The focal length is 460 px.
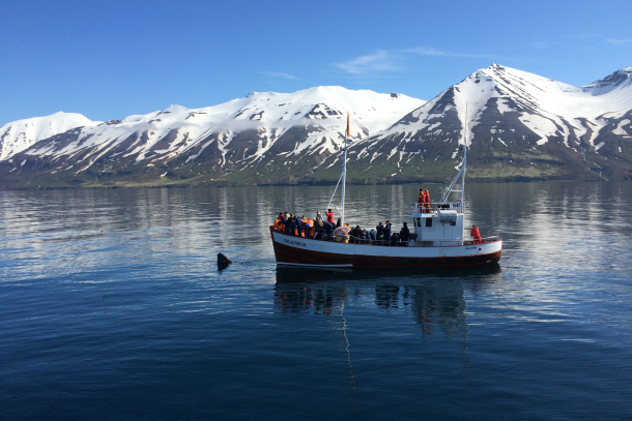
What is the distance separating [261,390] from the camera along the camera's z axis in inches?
824

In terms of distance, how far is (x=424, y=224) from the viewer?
4747 cm

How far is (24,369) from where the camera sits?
2367 centimetres

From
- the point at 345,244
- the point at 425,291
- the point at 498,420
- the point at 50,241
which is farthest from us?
the point at 50,241

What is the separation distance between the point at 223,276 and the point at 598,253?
42.7 metres

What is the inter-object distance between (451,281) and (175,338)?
25451 mm

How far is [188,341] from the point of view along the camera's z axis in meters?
27.2

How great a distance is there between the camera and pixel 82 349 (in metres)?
26.4

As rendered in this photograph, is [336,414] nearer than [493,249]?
Yes

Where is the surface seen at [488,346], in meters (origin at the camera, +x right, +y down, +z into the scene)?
(9.65, 7.59, 25.89)

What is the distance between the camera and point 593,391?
20328 millimetres

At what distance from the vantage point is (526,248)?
192ft

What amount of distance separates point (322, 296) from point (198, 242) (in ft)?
110

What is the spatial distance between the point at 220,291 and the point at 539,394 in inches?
1031

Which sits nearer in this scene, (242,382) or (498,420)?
(498,420)

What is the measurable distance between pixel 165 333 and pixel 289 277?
57.2ft

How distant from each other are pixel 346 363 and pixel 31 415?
1419 cm

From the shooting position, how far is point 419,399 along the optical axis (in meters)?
19.9

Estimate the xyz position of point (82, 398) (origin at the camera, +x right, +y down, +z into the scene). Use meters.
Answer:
(-10.45, 8.43, 20.70)

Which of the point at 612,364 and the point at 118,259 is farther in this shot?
the point at 118,259

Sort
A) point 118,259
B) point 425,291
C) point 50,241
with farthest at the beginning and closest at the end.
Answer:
point 50,241 > point 118,259 > point 425,291

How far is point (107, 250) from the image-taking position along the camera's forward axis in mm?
61375

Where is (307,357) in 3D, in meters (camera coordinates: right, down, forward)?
(-0.47, 7.86, 24.72)
